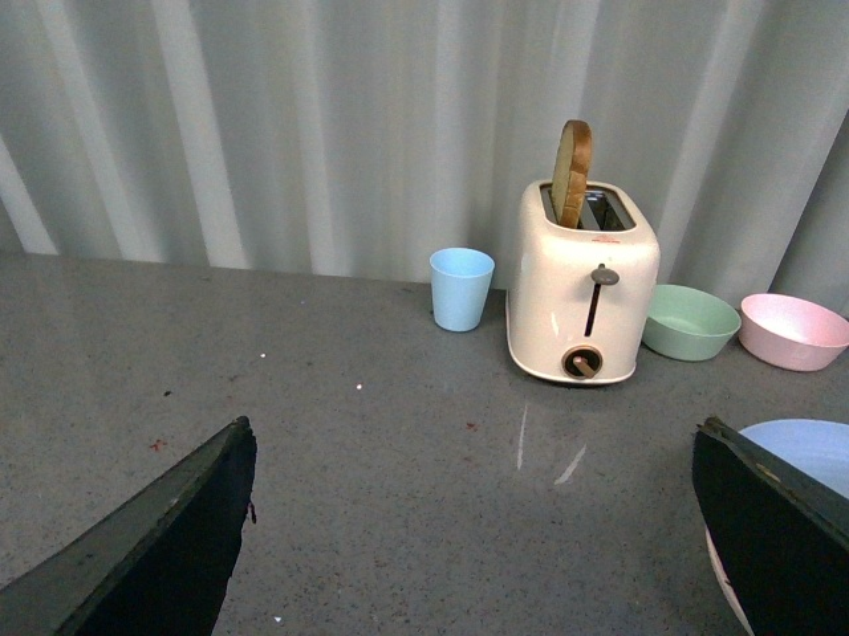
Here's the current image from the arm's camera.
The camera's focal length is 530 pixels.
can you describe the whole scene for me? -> a dark grey, speckled and slightly scuffed surface stretches back to a pale grey curtain. a toaster with bread in it stands toward the back, with a cup on its left and a green and a pink bowl on its right. two black gripper fingers reach in from the bottom corners, and a pale blue round item is partly hidden behind the right one.
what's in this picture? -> a cream toaster with a slice of bread sticking out sits on a dark speckled surface, with a cup, two bowls and something pale blue and round nearby.
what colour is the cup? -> the cup is light blue.
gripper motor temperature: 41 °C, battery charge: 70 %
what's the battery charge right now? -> 70 %
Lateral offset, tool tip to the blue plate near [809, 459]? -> right: 298 mm
